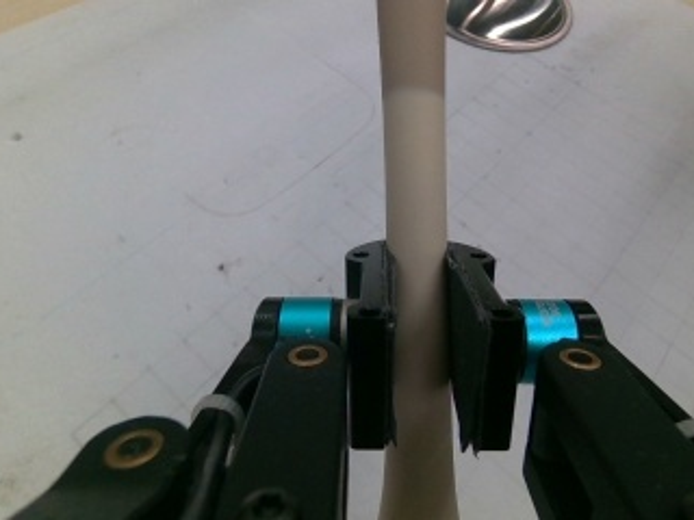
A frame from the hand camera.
> In the actual world, pixel (584, 319) is how far from pixel (491, 475)? Roughly is fine.
16 cm
> How far off is pixel (423, 53) from whoever took this picture? Roughly is fine.
9 cm
> Report the point-to-point distance between pixel (278, 176) and pixel (463, 133). Roughly is fine.
13 cm
